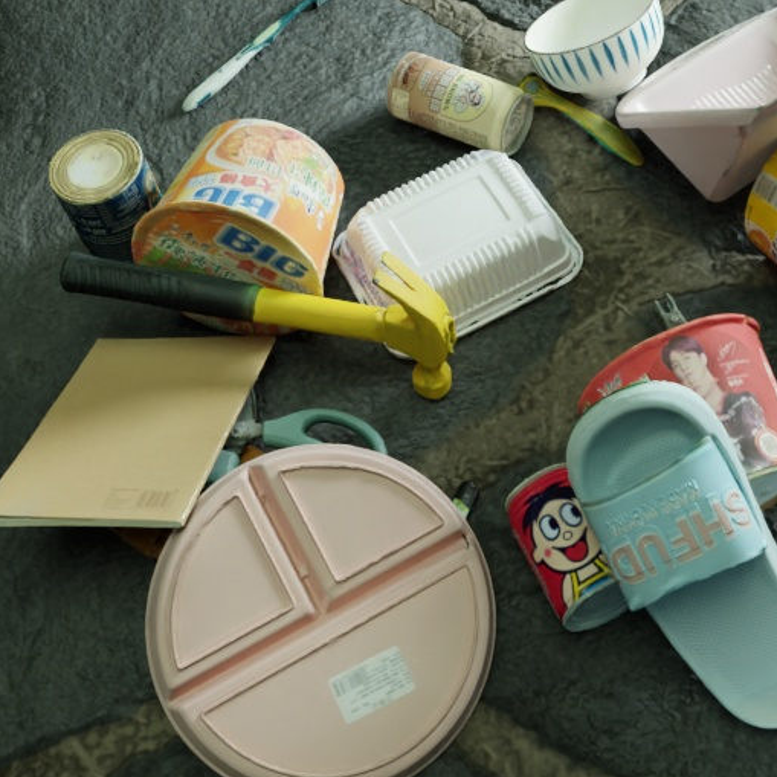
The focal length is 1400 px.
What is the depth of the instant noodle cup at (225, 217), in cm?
108.2
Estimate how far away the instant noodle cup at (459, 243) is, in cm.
109.7
